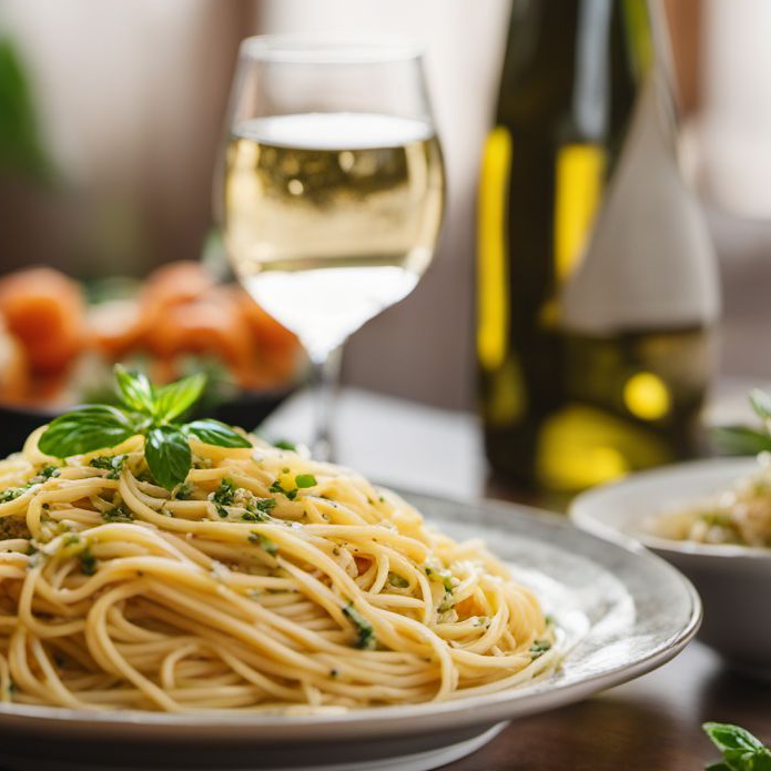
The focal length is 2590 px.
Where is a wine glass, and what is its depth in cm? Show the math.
Location: (330, 189)
Endpoints: (323, 458), (330, 39)
Span in pixels = √((330 − 323)² + (458 − 39)²) = 419 px
True span ≈ 14.4 cm
Depth = focal length × true span / span in pixels = 2590 × 14.4 / 419 = 89.0 cm
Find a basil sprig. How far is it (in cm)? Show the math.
Location: (146, 424)
Endpoints: (49, 426), (249, 439)
Span in pixels = √((249 − 49)² + (439 − 426)²) = 200 px
True span ≈ 5.8 cm
Depth = focal length × true span / span in pixels = 2590 × 5.8 / 200 = 75.1 cm
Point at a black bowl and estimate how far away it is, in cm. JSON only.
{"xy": [21, 419], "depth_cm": 102.9}
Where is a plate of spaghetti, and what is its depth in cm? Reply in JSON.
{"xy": [182, 609], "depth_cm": 70.9}
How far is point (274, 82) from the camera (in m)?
0.879
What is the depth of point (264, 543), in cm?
72.6
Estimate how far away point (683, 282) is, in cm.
98.9
